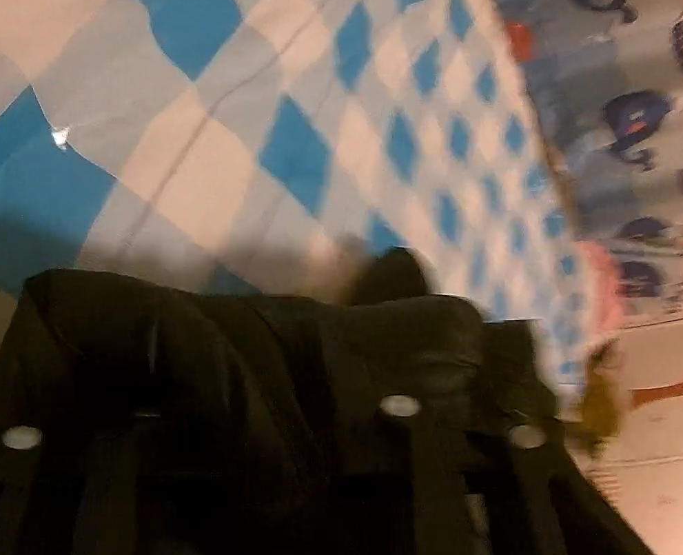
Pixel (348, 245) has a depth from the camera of 293 millimeters.
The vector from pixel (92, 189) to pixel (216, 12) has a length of 117 millimeters.
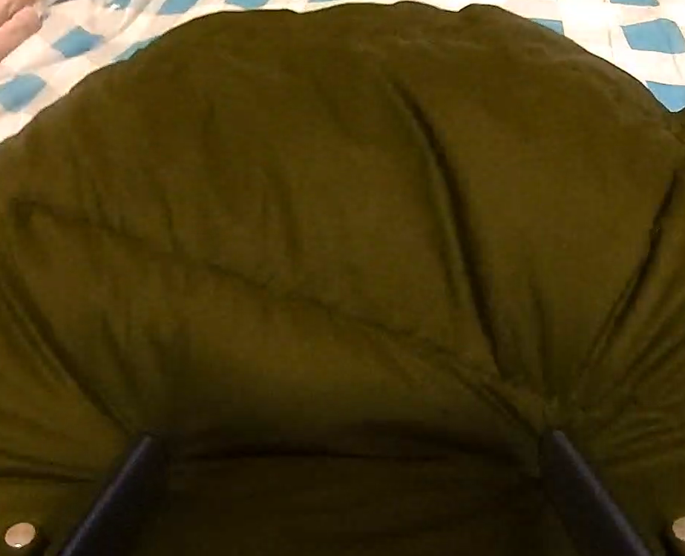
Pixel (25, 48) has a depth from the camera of 410 millimeters.
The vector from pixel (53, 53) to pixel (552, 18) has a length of 553 millimeters.
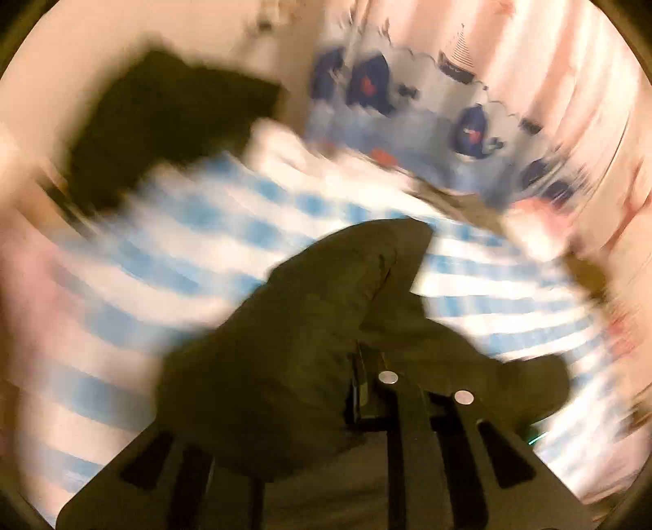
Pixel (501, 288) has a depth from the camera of 602 millimeters.
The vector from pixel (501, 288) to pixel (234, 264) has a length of 704 millimeters.
